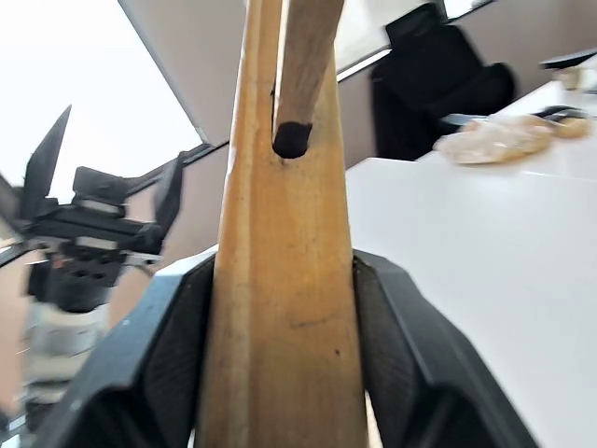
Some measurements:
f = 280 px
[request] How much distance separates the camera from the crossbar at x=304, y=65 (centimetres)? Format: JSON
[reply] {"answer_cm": 7.1}
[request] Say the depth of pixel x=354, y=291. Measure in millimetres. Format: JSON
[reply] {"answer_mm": 82}
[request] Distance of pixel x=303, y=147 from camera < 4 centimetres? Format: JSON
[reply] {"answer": false}
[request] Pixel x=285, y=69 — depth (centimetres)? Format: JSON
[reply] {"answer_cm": 7.2}
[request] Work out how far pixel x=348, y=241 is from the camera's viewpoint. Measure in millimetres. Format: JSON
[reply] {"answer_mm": 88}
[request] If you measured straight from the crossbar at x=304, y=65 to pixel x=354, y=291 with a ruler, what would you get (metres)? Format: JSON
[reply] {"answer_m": 0.062}
